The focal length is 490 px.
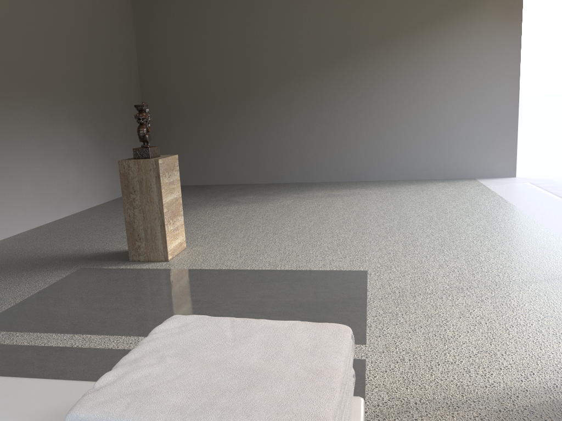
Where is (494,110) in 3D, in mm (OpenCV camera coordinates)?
(2631, -1176, 6004)

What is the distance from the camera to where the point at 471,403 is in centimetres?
158

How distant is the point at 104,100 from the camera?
584 centimetres

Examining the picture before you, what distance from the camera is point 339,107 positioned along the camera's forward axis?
633cm

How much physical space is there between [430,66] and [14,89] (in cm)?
461

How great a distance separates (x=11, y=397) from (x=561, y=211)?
4.40m

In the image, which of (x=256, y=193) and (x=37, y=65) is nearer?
(x=37, y=65)

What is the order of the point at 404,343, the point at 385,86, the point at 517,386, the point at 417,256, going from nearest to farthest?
the point at 517,386
the point at 404,343
the point at 417,256
the point at 385,86

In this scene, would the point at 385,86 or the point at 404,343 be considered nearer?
the point at 404,343

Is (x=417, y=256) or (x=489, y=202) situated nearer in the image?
(x=417, y=256)

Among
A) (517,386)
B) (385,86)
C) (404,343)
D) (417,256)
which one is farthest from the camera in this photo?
(385,86)

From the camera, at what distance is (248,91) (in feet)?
21.3

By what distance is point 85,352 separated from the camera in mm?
2068

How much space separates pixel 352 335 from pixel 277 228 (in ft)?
10.9

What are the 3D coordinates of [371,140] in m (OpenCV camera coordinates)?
(1.18, -0.86, 6.34)

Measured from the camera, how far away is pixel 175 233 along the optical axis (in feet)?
11.2

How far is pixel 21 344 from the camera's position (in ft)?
7.13

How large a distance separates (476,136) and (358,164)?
1508mm

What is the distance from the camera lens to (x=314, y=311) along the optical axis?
2.36 m

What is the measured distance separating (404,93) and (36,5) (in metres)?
4.21

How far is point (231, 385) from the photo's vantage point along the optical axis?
0.61 meters

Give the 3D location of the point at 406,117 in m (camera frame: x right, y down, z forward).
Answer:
(1.61, -1.12, 6.21)

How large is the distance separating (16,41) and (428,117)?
182 inches
